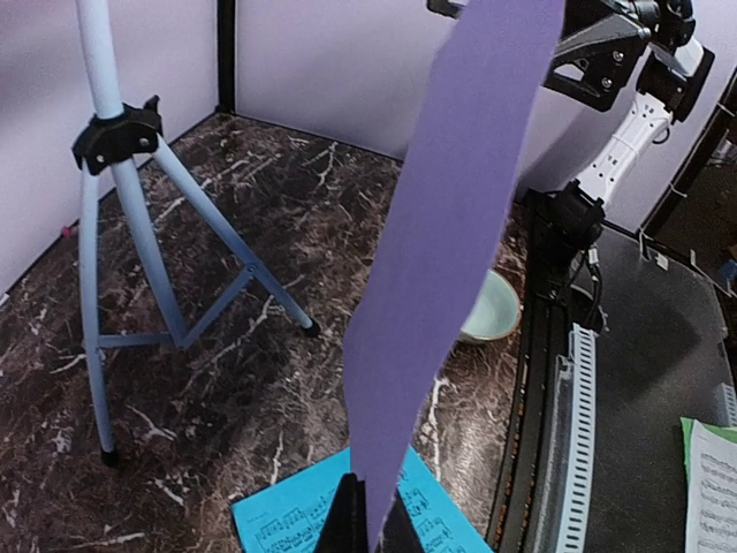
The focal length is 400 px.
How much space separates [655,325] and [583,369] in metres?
0.230

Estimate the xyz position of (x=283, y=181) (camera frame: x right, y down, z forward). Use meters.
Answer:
(-0.131, -0.168, 0.668)

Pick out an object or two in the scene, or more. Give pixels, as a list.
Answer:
- page (461, 207)

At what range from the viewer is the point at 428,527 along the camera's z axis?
1.115 feet

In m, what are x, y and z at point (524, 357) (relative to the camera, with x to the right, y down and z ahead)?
(0.224, 0.107, 0.496)

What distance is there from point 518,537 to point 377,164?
0.657m

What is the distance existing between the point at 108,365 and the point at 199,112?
62.8 cm

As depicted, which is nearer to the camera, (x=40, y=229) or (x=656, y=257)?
(x=40, y=229)

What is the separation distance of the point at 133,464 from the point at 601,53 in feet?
1.730

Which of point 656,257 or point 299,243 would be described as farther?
point 656,257

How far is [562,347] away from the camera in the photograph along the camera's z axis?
0.513m

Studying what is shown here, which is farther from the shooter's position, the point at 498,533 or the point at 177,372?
the point at 177,372

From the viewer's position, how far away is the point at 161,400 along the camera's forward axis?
0.388m

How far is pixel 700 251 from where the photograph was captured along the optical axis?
71.0 cm

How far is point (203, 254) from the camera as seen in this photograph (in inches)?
21.07

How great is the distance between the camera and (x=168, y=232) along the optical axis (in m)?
0.552

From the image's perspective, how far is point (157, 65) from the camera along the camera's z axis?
1.980 ft

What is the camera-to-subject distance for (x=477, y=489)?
14.67 inches
